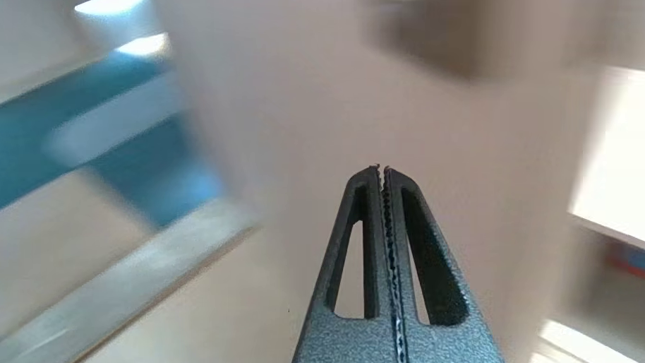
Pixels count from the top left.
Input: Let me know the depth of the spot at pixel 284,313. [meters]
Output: 1.147 m.
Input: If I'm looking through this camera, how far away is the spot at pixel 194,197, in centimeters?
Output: 157.9 cm.
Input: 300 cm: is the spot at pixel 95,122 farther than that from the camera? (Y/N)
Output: N.
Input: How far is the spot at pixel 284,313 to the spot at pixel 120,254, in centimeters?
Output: 61.5 cm.
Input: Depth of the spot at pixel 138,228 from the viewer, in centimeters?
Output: 151.2 cm.
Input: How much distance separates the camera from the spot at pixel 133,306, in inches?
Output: 49.1 in.
